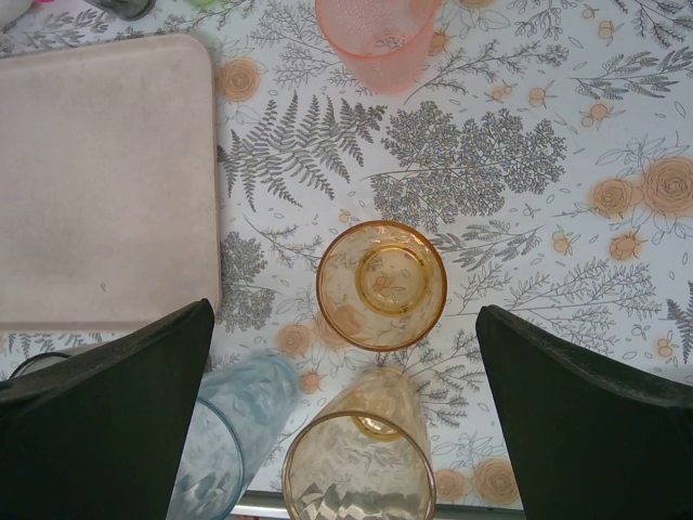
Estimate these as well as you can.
* **the blue tumbler near (233,434) left/right from fingers:** 2.5 inches to the left.
* **gap fingertips the amber tumbler near (381,284):** 8.3 inches.
